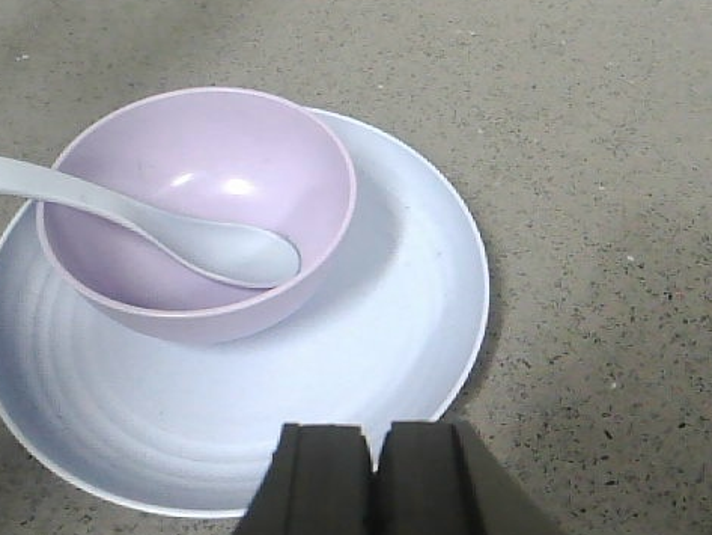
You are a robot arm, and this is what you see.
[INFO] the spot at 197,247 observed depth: 35.5 centimeters.
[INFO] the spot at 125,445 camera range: 31.0 centimeters.
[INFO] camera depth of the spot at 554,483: 30.7 centimeters.
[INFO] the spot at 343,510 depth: 9.1 centimeters.
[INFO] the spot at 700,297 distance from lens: 36.5 centimeters.
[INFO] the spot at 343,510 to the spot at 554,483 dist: 23.9 centimeters.
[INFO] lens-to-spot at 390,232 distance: 37.6 centimeters.
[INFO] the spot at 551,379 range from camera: 33.6 centimeters.
